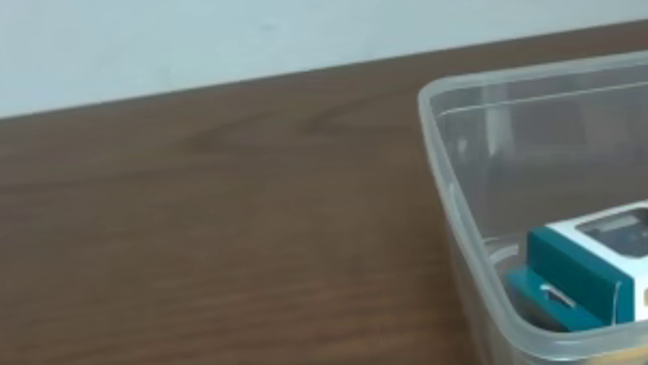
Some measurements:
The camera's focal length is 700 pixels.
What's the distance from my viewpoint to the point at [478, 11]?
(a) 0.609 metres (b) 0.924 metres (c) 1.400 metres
(a) 0.609 metres
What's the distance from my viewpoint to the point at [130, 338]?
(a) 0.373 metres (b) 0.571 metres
(a) 0.373 metres
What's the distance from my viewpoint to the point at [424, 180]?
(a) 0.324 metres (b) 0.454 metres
(b) 0.454 metres
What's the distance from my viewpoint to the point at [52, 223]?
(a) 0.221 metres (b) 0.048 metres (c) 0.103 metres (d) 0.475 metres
(d) 0.475 metres
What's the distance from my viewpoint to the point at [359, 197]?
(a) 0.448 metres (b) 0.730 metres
(a) 0.448 metres
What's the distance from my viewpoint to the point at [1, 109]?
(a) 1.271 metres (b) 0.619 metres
(b) 0.619 metres
